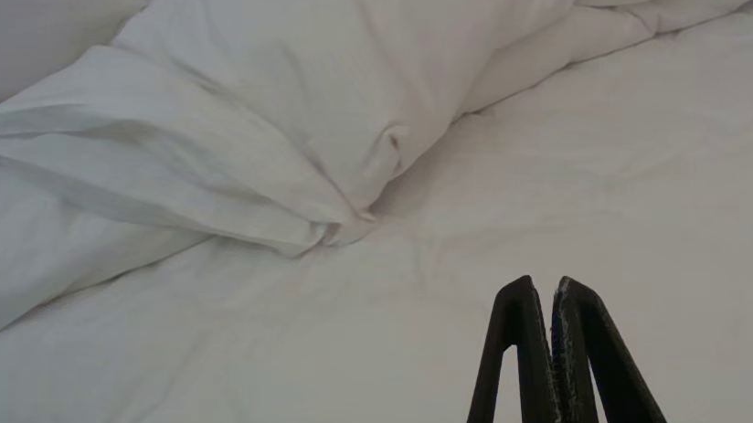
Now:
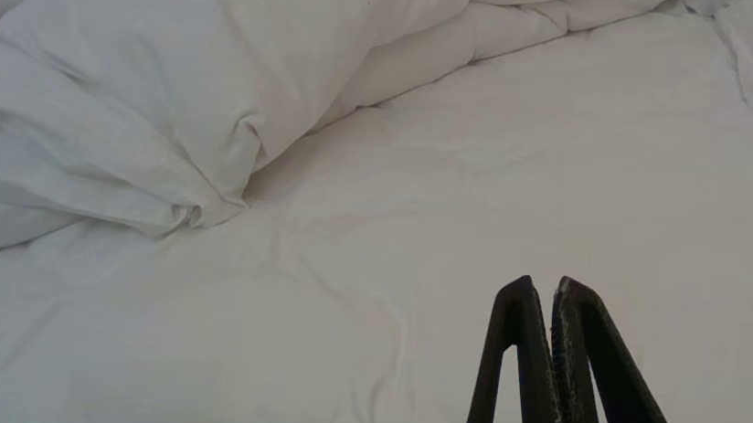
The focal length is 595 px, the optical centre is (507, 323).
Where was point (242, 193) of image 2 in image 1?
[370, 208]
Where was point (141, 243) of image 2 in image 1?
[277, 264]
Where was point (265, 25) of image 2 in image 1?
[402, 30]
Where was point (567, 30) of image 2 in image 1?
[656, 32]
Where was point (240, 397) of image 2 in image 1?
out of view
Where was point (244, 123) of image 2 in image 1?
[387, 136]
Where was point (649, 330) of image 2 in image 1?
out of view
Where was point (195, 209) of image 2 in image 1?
[332, 227]
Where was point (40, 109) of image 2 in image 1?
[185, 123]
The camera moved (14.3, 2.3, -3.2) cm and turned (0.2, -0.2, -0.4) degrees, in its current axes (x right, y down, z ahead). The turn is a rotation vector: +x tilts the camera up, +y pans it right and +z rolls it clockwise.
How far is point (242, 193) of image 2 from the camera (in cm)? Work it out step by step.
Same point in image 1: (370, 208)
Lens distortion: small
Corrected for the turn = (370, 208) rotated by (-0.2, 0.2, 0.4) degrees = (373, 209)
Shift in x = 373 - 242 = 131 px
Pixels from centre = 373 - 507 = -134 px
Depth = (focal length · move right - pixels from centre · move ahead) / shift = (595 · 14.3 - (-134) · (-3.2)) / 131 = (8508.5 - 428.8) / 131 = 8079.7 / 131 = 61.7 cm
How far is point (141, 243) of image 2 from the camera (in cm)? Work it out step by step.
Same point in image 1: (277, 264)
Lens distortion: small
Corrected for the turn = (277, 264) rotated by (-0.2, 0.2, 0.4) degrees = (280, 265)
Shift in x = 280 - 141 = 139 px
Pixels from centre = 280 - 507 = -227 px
Depth = (focal length · move right - pixels from centre · move ahead) / shift = (595 · 14.3 - (-227) · (-3.2)) / 139 = (8508.5 - 726.4) / 139 = 7782.1 / 139 = 56.0 cm
